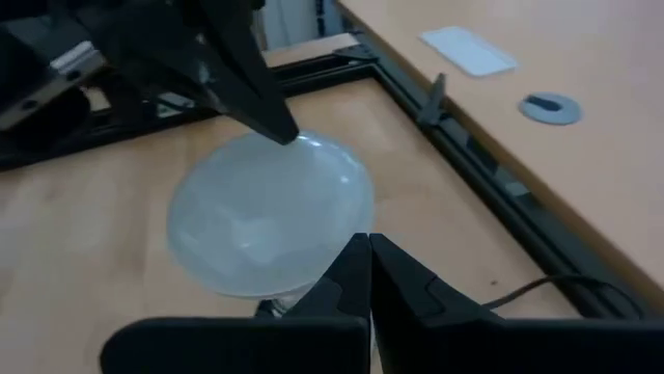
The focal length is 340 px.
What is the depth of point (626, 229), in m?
0.30
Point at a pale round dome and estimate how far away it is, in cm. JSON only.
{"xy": [273, 203], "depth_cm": 15.4}
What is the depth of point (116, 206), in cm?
39.2
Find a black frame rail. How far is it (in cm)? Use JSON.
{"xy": [563, 256], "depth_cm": 28.0}
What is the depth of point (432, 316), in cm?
5.8
